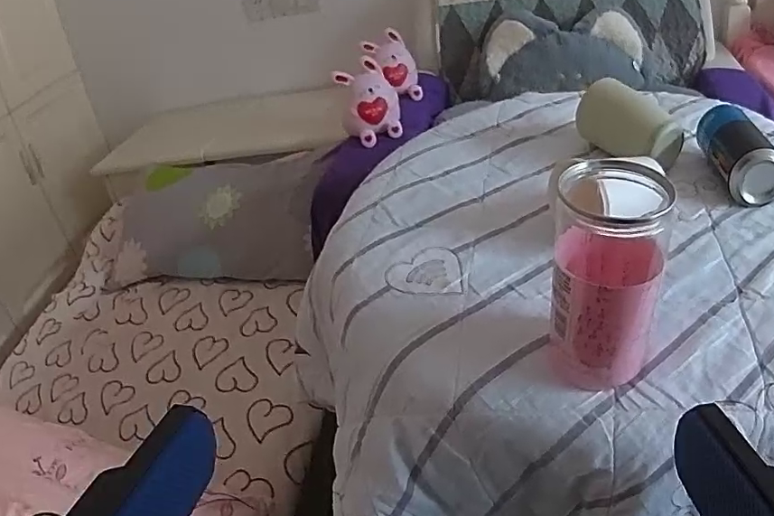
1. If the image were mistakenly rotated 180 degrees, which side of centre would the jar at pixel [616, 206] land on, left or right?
Left
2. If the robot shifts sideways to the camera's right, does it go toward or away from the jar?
Toward
